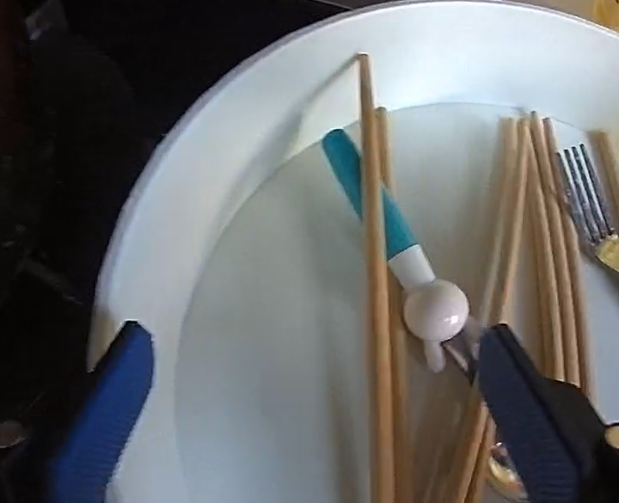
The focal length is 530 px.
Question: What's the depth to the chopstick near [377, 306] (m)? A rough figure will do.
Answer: Estimated at 0.17 metres.

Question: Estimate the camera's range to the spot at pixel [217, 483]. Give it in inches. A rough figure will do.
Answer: About 6 inches.

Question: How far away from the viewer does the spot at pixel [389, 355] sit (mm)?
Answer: Approximately 165 millimetres.

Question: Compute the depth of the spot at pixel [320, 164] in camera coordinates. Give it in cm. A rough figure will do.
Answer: Roughly 22 centimetres.

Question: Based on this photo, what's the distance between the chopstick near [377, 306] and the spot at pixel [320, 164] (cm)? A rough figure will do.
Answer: roughly 8 centimetres

